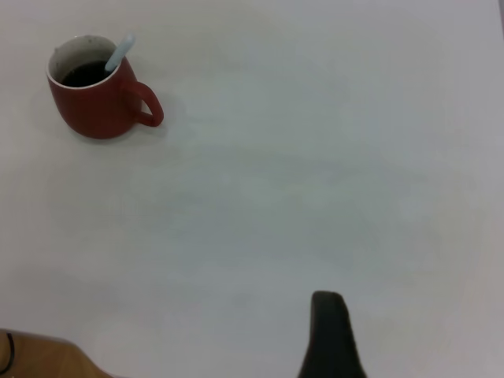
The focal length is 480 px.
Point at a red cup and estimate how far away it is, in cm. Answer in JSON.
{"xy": [104, 109], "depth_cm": 52.1}
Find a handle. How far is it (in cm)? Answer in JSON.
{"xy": [137, 88], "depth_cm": 52.1}
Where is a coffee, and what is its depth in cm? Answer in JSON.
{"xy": [88, 74], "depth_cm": 55.2}
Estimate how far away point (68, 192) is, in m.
0.531
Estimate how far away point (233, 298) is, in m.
0.473
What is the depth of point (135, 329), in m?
0.458
